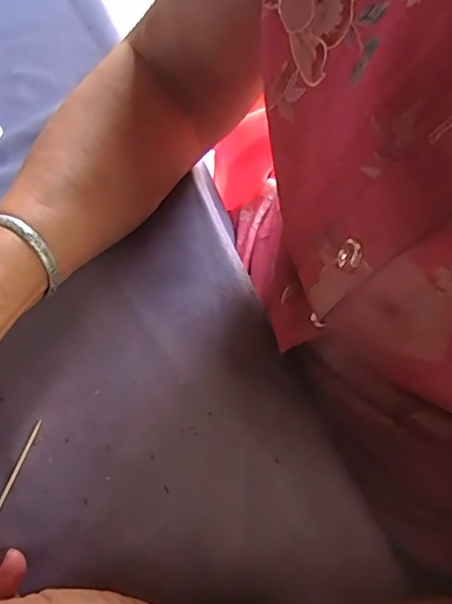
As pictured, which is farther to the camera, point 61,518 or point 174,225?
point 174,225

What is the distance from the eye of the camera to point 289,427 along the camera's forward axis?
0.929 ft

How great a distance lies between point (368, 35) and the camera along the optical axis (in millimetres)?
207

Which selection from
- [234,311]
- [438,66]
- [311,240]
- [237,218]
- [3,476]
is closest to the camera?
[438,66]

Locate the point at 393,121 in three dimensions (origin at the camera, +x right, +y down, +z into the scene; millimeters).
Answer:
(60, -64, 190)

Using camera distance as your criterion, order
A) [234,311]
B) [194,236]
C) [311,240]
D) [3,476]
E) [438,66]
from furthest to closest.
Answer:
[194,236] > [234,311] > [3,476] > [311,240] > [438,66]

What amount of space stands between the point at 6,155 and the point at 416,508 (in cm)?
38.1

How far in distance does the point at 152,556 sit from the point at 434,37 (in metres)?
0.249

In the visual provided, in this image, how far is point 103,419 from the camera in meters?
0.280

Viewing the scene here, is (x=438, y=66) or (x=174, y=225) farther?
(x=174, y=225)

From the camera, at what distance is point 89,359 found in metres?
0.297

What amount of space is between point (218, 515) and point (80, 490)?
7.5 cm

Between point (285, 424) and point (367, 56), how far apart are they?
0.183m

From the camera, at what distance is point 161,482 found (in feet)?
0.863

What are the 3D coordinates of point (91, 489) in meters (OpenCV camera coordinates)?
(-0.072, 0.101, 0.259)

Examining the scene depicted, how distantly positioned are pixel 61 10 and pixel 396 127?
1.328ft

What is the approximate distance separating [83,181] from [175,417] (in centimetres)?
14.6

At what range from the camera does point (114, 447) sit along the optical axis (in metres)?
0.272

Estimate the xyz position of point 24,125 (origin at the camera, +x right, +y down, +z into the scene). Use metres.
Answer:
(-0.157, -0.135, 0.403)

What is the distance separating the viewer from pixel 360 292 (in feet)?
0.702

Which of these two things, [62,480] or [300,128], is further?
[62,480]

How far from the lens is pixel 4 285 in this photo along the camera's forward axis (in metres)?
0.260

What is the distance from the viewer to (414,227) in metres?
0.194
